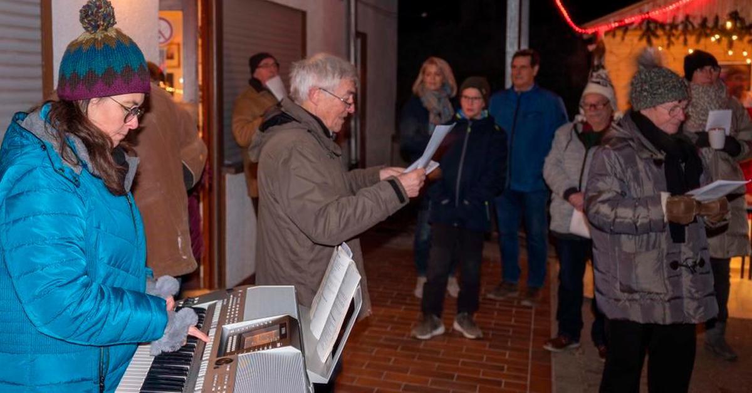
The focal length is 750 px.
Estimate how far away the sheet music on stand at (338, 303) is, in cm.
217.2
